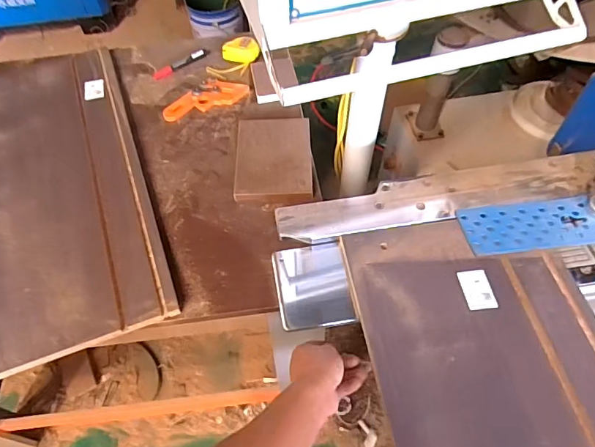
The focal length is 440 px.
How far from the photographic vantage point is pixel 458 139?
4.328 feet

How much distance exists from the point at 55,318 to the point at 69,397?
37.42 inches

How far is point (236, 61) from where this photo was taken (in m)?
1.003

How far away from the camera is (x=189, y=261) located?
717 mm

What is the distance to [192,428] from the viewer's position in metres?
1.372

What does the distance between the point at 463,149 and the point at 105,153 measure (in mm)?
965

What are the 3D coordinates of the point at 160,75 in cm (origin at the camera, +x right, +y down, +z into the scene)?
(-31.8, -34.4, 99.7)

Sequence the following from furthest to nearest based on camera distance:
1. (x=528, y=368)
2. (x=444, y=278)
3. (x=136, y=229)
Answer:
(x=136, y=229)
(x=444, y=278)
(x=528, y=368)

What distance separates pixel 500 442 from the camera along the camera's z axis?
540 millimetres

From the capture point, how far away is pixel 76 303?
25.73 inches

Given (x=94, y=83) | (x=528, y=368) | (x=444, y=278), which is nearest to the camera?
(x=528, y=368)

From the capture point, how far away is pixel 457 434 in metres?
0.543

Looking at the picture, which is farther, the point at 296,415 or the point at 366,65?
the point at 366,65

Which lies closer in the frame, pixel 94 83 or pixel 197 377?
pixel 94 83

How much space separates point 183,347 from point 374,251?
3.336 feet

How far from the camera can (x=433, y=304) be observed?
25.36 inches

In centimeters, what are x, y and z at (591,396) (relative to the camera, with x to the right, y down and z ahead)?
(36.7, 21.7, 57.3)

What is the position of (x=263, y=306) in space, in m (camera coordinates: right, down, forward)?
(-0.052, 0.127, 0.667)

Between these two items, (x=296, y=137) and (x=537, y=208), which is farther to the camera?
(x=296, y=137)

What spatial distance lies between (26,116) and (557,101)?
1373mm

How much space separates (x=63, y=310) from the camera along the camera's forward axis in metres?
0.641

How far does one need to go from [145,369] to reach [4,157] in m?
0.869

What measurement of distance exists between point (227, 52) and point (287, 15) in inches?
19.03
